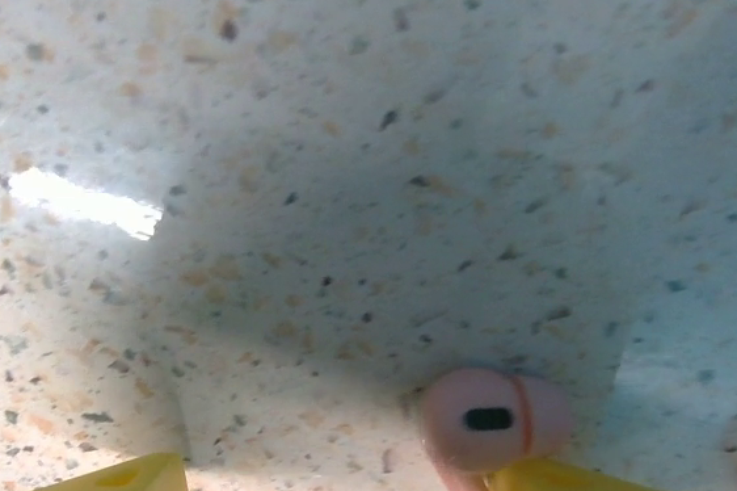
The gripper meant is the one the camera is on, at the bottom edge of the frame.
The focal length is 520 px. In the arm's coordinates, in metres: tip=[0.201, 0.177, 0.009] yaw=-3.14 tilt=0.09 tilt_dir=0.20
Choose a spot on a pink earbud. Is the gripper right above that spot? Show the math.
Pink earbud: pixel (488, 419)
Spot straight below the gripper: (336, 470)
Gap right in the picture ≈ 0.024 m
Gap up in the picture ≈ 0.022 m
Picture right, in the arm's axes = (cos(yaw), sin(yaw)) = (cos(-3.14), sin(-3.14)) = (-1.000, -0.002)
Picture up, in the arm's axes = (-sin(yaw), cos(yaw)) = (0.002, -1.000)
Move = gap right × picture right + gap up × picture up = 0.024 × (-1.000, -0.002) + 0.022 × (0.002, -1.000) = (-0.024, -0.022) m
New position = tip + move = (0.201, 0.177) + (-0.024, -0.022) = (0.177, 0.155) m
Length of the move = √((-0.024)² + (-0.022)²) = 0.033 m
Lined up (within 0.02 m)? 0.033 ≥ 0.02, so no
